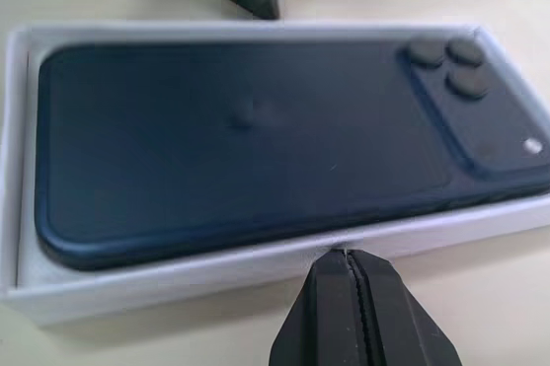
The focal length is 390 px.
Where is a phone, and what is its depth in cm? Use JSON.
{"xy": [231, 133], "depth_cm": 10.7}
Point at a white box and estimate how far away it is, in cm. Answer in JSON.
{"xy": [51, 293], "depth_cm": 8.6}
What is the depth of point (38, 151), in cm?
10.2
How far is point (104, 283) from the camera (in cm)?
9.0
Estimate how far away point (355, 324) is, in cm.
6.8
